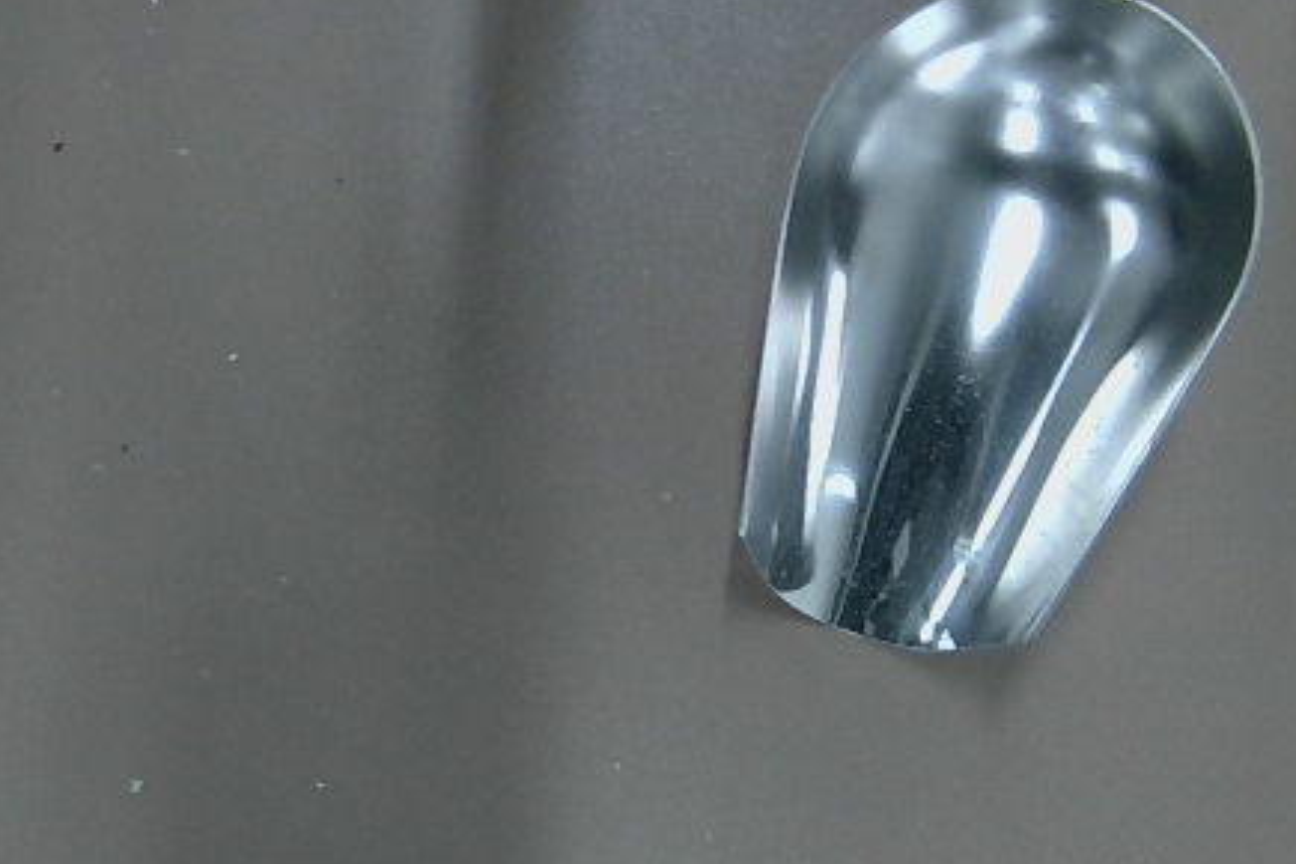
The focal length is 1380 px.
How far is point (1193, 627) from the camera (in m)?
0.32
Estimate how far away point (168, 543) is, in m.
0.33
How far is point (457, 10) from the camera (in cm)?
33.7
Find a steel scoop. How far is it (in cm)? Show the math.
Location: (1023, 224)
Edges: (811, 125), (1254, 231)
Size in the image = √((1254 − 811)² + (231 − 125)²) = 456 px
Real size ≈ 9.5 cm
Depth = focal length × real size ÷ size in the image = 1380 × 9.5 ÷ 456 = 28.8 cm
